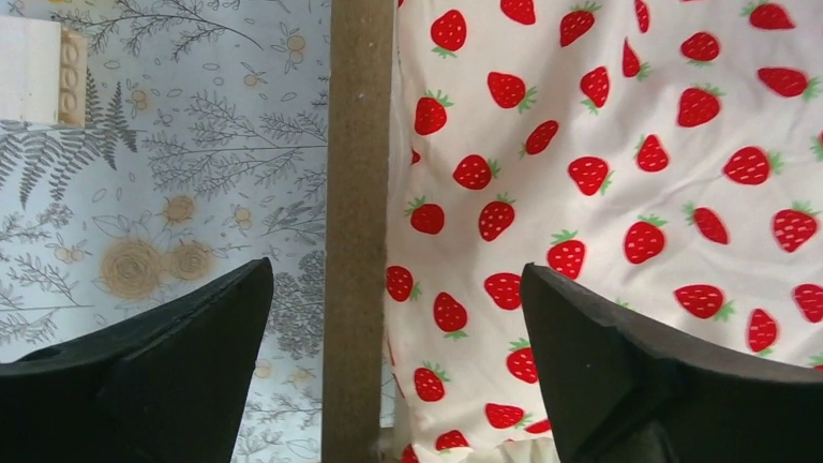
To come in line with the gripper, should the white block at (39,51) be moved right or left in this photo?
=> right
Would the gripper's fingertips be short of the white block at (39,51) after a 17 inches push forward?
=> no
